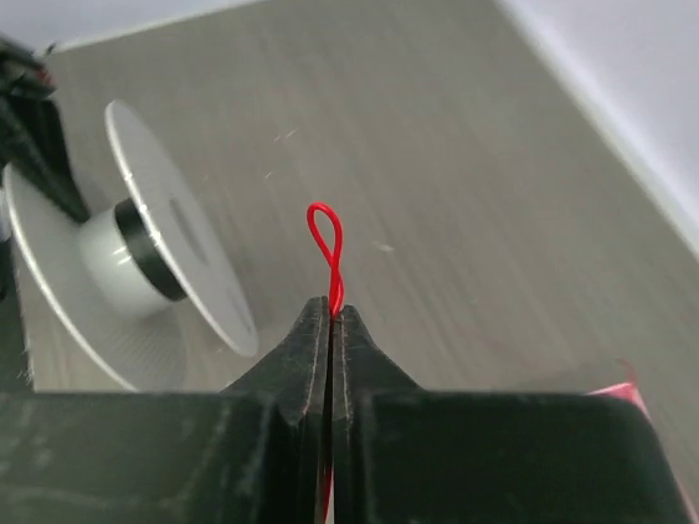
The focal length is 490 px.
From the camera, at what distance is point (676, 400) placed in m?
0.49

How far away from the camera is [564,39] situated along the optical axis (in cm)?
66.0

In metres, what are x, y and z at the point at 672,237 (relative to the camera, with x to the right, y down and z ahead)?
(0.375, -0.028, 0.566)

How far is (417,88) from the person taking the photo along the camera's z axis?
2.093 ft

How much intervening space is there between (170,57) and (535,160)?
1.616 feet

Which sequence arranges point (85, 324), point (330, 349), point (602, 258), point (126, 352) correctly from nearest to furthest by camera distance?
point (330, 349) < point (85, 324) < point (126, 352) < point (602, 258)

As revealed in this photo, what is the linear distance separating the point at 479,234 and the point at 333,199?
171 millimetres

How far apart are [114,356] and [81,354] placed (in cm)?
22.5

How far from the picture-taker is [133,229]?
31.3 cm

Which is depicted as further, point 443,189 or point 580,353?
point 443,189

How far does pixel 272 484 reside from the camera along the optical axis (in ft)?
0.15

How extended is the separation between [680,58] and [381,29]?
1.204 ft

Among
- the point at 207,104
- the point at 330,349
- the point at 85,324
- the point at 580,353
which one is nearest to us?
the point at 330,349

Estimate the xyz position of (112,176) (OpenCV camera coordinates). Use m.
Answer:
(-0.275, -0.099, 0.555)

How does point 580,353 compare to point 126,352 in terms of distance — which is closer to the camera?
point 126,352

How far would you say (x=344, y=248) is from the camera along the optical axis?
0.53m

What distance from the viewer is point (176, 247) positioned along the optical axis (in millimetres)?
274

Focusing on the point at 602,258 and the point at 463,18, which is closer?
the point at 602,258

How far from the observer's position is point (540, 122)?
0.63 meters

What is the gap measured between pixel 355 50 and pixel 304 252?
0.32 m

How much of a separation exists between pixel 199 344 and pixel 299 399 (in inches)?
17.04

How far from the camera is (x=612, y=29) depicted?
1.928 ft

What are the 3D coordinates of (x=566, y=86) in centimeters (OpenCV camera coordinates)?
(29.5, -23.9, 65.7)
